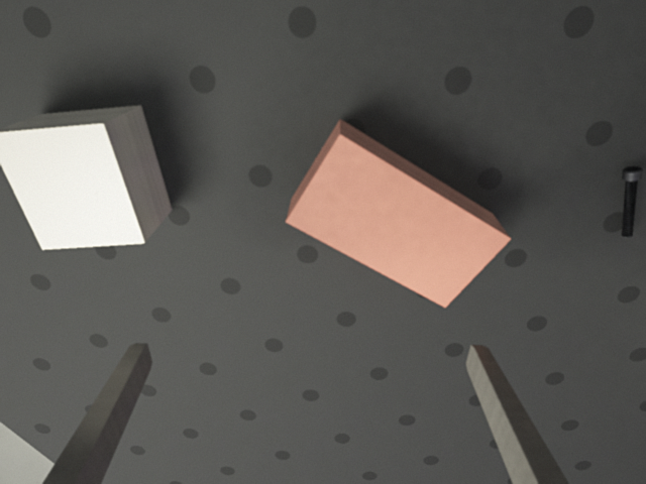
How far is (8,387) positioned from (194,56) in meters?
0.164

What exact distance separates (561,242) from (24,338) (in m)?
0.199

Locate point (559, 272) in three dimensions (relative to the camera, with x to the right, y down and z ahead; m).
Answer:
(0.079, 0.010, 0.138)

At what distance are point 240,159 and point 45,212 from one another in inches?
2.11

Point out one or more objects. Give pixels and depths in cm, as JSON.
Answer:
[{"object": "bolt", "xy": [630, 198], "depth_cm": 12.1}, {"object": "block", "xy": [394, 217], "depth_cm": 11.3}]

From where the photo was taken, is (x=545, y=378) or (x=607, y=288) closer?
(x=607, y=288)

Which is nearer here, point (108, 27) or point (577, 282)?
point (108, 27)

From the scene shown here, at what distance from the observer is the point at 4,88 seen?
11.5 cm

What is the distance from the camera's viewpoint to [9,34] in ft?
0.357

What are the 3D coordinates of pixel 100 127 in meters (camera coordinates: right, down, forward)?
(-0.053, -0.027, 0.098)

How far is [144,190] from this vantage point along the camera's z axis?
0.379ft

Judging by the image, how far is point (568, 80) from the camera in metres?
0.109

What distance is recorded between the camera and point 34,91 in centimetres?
11.6

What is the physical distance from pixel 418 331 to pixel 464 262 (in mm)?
44

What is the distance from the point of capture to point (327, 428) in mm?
182

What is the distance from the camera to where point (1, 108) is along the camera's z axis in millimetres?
118

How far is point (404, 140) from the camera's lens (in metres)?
0.119
